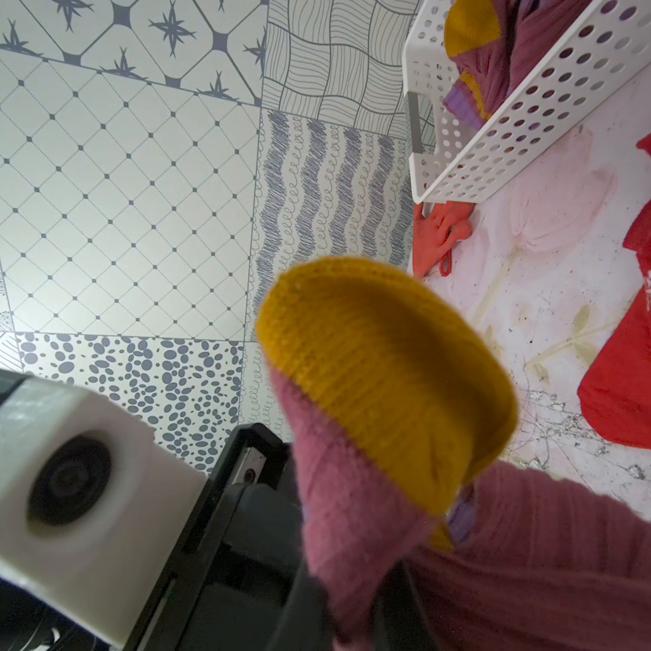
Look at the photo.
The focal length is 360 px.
Question: how far sideways is the white basket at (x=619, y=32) from the tool tip
A. left: 170 mm B. right: 170 mm
Answer: B

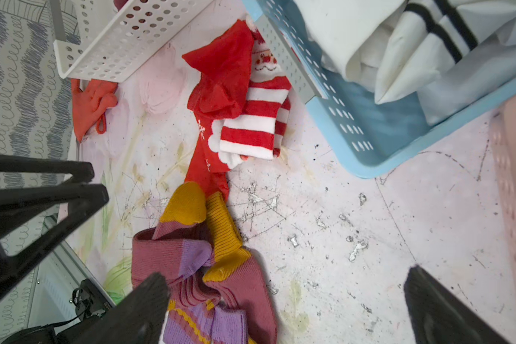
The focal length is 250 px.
Question: how far sideways is the blue basket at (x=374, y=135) from the tool tip
A. right: 83 mm B. left: 83 mm
Answer: A

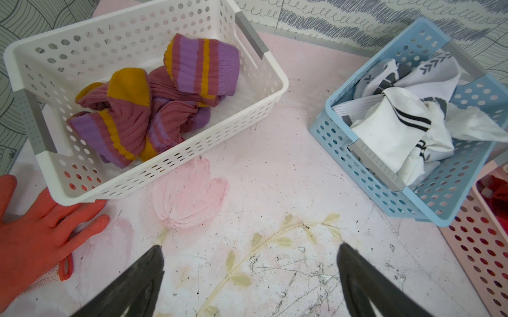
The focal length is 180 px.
Question: how far sideways is the white basket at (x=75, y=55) from the tool tip
A. left: 250 mm B. right: 250 mm
Answer: A

